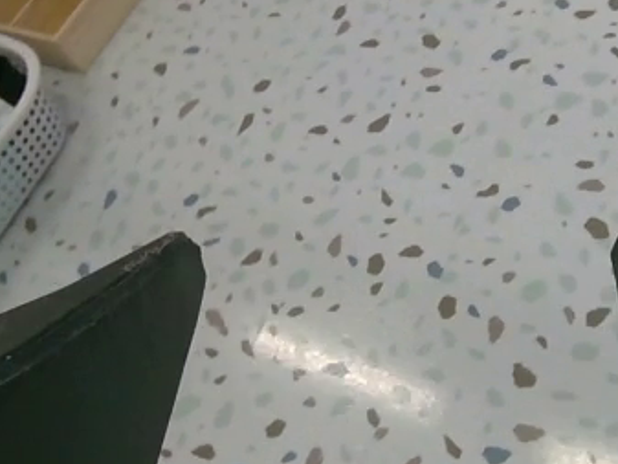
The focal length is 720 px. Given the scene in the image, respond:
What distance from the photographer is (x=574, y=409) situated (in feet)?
1.591

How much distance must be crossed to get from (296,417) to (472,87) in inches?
12.55

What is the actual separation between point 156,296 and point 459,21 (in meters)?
0.609

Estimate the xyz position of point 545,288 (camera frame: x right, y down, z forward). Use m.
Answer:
(0.177, 0.043, 0.529)

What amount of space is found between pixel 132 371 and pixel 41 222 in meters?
0.661

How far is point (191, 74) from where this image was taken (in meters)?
0.767

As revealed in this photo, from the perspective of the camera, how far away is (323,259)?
61.0 cm

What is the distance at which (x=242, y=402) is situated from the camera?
1.895 ft

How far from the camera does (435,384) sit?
1.734 feet

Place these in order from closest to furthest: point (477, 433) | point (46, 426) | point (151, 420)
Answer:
point (46, 426) → point (151, 420) → point (477, 433)

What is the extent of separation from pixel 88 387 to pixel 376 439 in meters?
0.446

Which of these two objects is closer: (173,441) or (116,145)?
(173,441)

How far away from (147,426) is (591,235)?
0.472 m

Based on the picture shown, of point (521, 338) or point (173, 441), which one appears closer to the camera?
point (521, 338)

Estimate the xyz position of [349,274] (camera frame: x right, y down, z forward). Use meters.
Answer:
(0.034, 0.034, 0.594)

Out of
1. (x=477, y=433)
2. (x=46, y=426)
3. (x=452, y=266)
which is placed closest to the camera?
(x=46, y=426)

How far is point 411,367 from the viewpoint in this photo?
54.1cm

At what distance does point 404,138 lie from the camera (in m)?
0.635

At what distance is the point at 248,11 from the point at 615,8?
15.14 inches

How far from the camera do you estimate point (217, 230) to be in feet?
2.172

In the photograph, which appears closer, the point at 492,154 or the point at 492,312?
the point at 492,312

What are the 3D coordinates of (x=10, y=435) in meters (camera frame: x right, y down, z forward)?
(-0.033, 0.023, 0.088)

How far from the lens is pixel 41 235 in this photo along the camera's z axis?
733 millimetres
